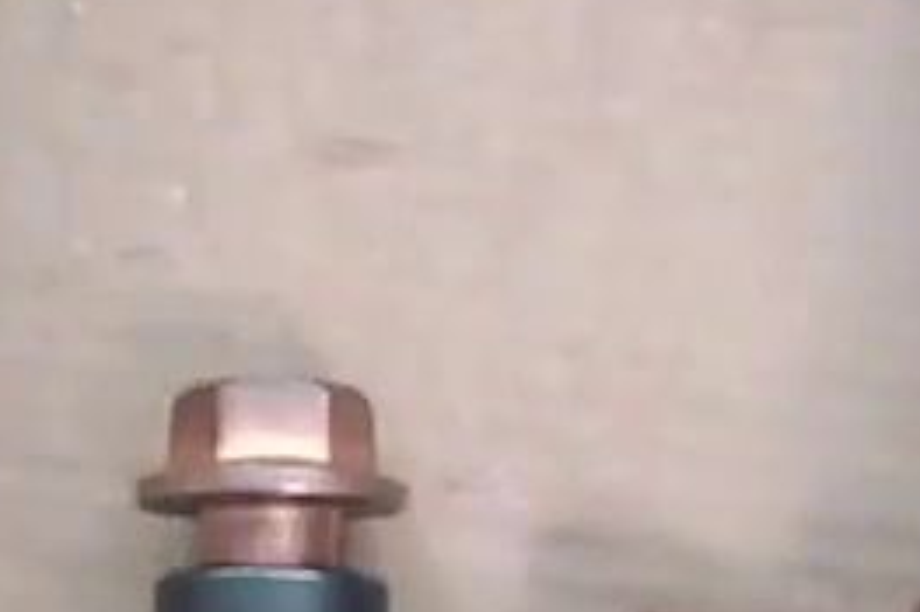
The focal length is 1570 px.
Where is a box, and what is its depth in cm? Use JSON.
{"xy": [830, 134], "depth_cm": 14.2}
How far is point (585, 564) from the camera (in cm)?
14.0
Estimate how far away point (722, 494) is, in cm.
13.9
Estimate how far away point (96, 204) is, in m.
0.15
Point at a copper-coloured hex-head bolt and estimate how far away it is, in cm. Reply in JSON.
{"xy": [271, 456], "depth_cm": 11.9}
